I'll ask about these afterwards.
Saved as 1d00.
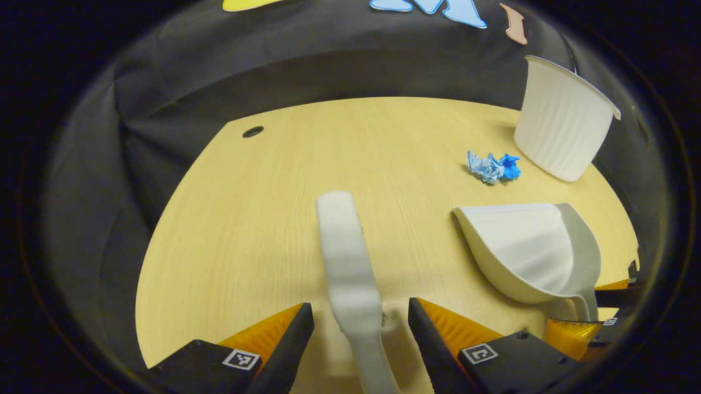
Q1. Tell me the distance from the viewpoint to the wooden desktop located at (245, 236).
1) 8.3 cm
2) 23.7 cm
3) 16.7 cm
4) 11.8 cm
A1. 2)

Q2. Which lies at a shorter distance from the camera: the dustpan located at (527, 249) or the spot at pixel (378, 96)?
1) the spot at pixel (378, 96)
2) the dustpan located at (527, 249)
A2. 2)

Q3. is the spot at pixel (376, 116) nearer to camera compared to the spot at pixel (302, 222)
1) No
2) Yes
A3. 1)

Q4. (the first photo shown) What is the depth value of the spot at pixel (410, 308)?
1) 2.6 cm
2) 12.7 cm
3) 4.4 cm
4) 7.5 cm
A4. 2)

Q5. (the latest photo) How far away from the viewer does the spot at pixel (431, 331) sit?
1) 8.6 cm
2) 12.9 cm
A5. 1)

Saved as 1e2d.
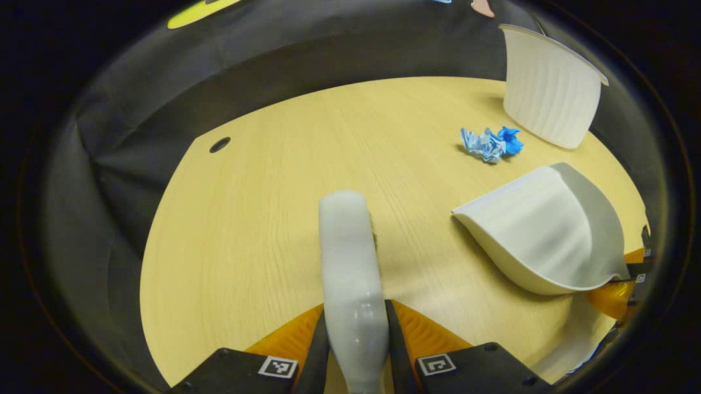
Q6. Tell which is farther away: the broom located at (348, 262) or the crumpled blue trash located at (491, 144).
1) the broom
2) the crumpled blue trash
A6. 2)

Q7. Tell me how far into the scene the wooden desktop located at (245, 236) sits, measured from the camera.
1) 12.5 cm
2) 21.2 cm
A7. 2)

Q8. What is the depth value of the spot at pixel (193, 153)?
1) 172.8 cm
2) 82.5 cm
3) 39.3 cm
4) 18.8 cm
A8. 3)

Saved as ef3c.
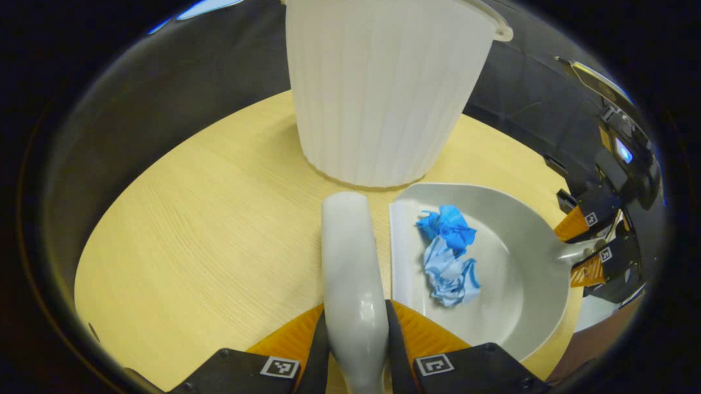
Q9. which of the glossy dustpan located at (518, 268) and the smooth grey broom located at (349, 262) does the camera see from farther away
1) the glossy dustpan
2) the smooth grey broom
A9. 1)

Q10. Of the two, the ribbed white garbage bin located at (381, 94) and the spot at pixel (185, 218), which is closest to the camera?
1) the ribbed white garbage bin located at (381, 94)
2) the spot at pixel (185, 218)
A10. 1)

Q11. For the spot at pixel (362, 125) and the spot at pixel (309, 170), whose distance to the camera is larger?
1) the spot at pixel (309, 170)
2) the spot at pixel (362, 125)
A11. 1)

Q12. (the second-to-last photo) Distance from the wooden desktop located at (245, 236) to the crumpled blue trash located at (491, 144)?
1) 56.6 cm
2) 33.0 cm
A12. 2)

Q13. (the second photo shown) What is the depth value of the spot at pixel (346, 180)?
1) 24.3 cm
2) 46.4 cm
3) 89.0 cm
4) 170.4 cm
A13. 1)

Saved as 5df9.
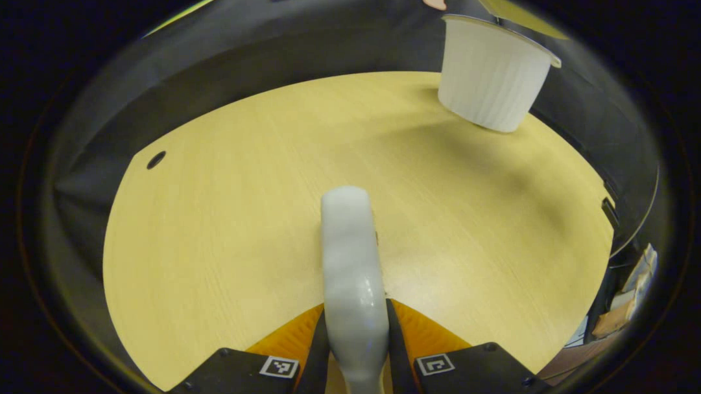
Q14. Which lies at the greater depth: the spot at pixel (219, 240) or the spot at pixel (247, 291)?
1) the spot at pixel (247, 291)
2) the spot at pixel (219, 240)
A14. 2)

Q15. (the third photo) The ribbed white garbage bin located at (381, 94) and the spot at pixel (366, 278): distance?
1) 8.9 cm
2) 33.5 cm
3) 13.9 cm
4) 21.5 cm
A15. 3)

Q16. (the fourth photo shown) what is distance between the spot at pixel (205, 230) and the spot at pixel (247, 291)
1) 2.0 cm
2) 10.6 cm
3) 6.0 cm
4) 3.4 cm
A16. 2)

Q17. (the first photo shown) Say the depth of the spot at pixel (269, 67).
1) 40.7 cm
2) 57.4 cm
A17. 1)

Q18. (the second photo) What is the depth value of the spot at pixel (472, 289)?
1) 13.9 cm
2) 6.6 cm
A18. 1)

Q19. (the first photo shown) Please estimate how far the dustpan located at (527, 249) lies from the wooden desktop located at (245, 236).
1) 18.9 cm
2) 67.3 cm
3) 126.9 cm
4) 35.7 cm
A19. 4)

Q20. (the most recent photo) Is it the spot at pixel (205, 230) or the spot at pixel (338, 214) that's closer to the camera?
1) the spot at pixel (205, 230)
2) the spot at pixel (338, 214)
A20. 2)

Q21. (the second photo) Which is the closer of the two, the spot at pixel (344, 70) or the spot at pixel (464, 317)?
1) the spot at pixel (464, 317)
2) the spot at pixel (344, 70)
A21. 1)

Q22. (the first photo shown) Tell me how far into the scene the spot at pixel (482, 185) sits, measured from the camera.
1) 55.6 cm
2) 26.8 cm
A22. 2)

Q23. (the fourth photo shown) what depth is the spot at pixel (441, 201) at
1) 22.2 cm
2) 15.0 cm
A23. 1)

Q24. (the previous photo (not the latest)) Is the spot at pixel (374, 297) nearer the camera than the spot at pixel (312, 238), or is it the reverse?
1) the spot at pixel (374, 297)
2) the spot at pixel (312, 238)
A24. 1)

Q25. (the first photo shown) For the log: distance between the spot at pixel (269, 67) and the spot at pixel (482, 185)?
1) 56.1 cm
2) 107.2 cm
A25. 1)

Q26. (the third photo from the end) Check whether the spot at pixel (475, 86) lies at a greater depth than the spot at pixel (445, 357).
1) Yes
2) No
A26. 1)

